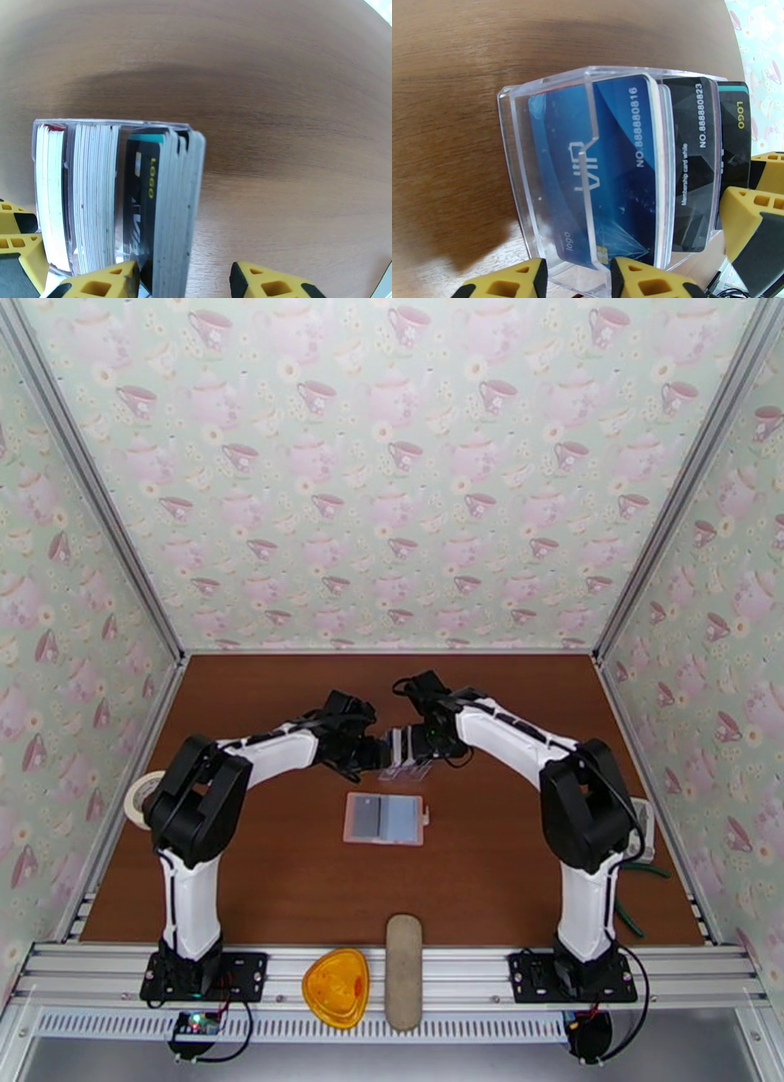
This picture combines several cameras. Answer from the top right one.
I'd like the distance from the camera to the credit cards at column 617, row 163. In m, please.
I'd estimate 0.076 m.
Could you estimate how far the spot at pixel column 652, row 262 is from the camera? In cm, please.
Around 7.8 cm.
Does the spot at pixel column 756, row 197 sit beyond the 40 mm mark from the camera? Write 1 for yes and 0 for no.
1
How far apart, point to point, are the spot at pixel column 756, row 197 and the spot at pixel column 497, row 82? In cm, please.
My estimate is 14.6 cm.
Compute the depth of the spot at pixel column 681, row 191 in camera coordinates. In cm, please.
Somewhere near 8.9 cm.
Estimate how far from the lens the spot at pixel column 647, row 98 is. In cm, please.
Around 6.7 cm.
